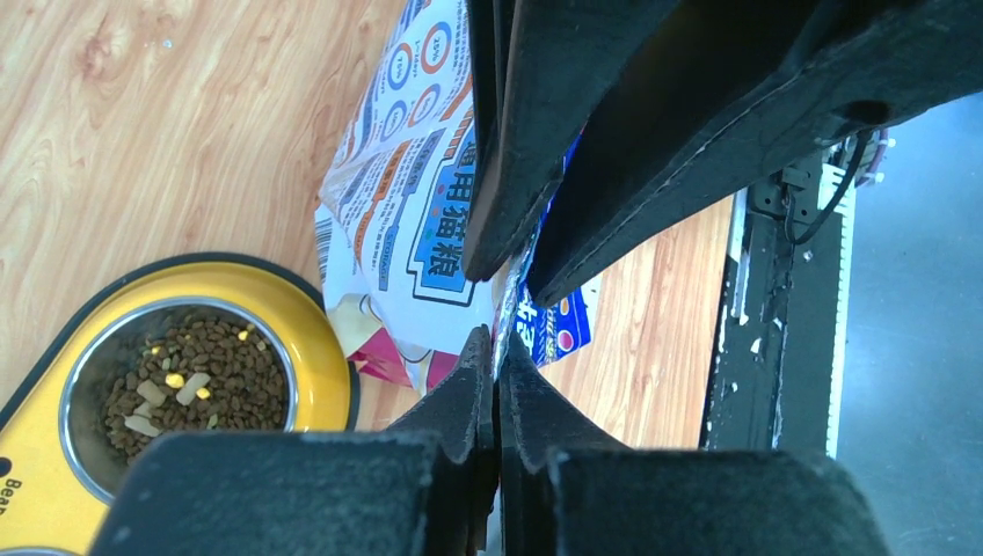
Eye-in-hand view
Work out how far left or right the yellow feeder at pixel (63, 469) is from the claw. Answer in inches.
10 in to the left.

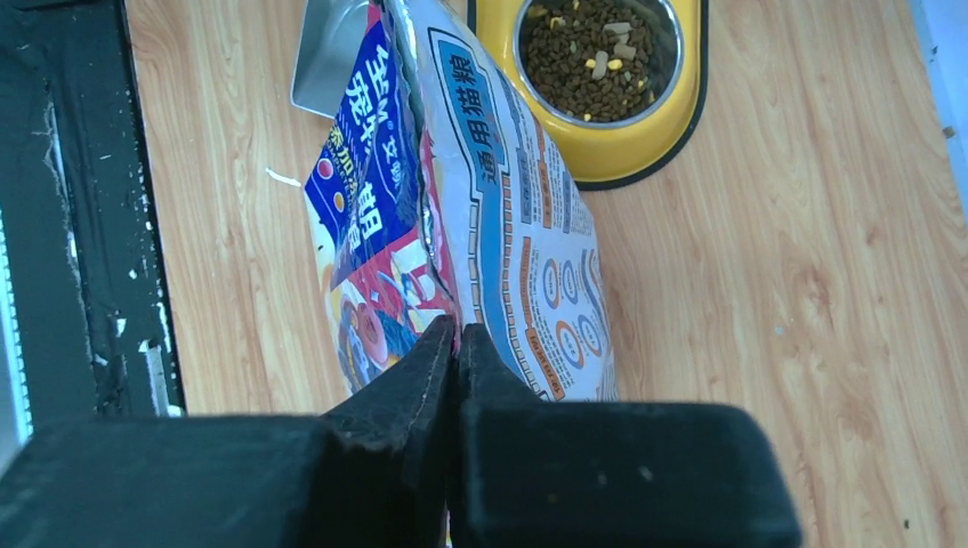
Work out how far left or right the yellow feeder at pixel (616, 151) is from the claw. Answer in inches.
5 in to the right.

